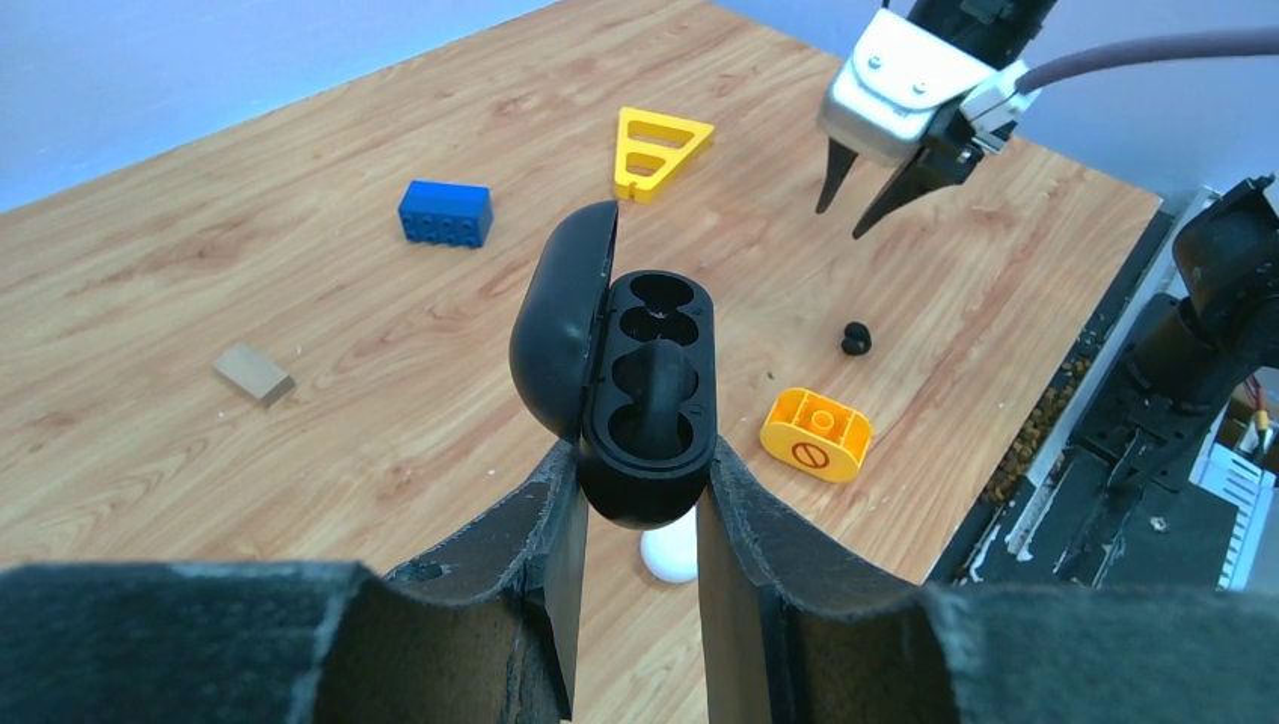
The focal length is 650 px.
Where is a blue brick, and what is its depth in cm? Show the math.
Location: (445, 210)
Edge pixels: (398, 209), (491, 218)
Size in the image = √((491 - 398)² + (218 - 209)²) = 93 px
Physical size ≈ 7.1 cm
Depth = focal length · physical size / size in the image = 650 · 7.1 / 93 = 49.6 cm
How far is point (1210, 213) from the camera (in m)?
0.407
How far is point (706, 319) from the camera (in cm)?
13.9
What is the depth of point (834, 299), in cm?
51.9
